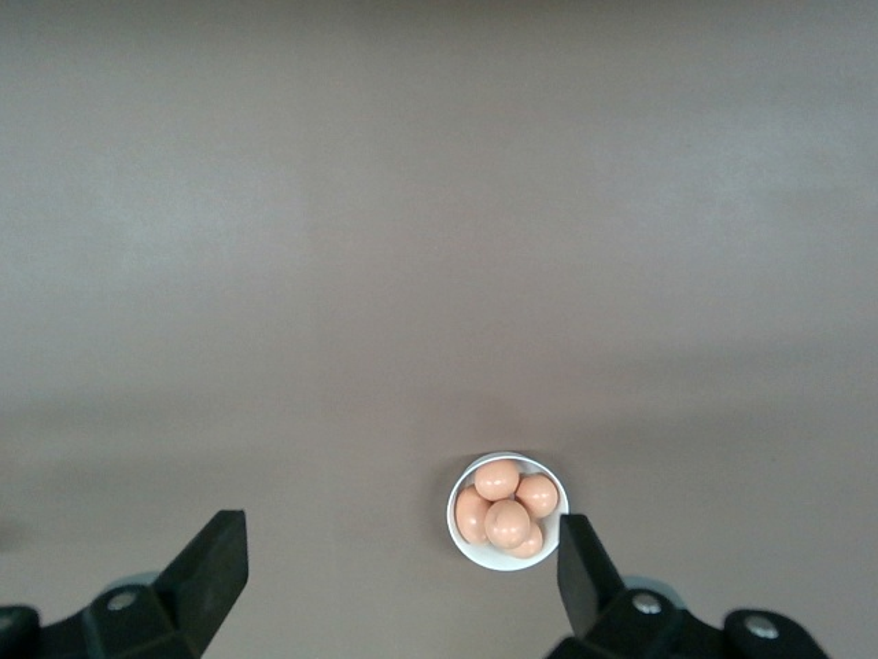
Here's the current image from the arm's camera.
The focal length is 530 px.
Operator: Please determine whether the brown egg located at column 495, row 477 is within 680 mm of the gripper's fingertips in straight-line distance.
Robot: Yes.
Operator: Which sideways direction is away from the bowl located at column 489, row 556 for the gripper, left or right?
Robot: Left.
